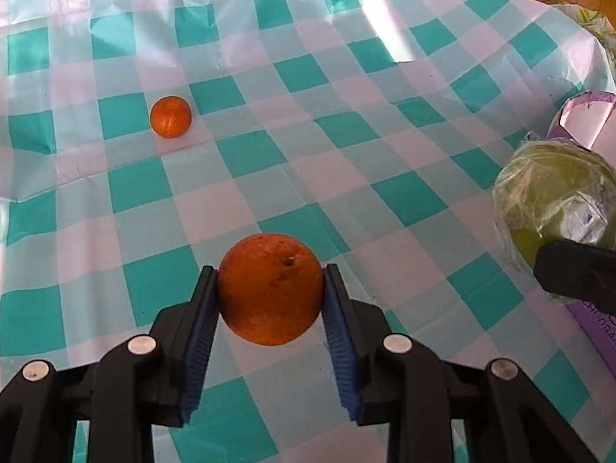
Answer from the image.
[request] Is the small orange fruit at pixel column 170, row 117 small enough across to fit a 10 cm opening? (yes/no)
[reply] yes
[request] Give me the depth of the small orange fruit at pixel column 170, row 117. A rough figure will do.
[reply] 35 cm
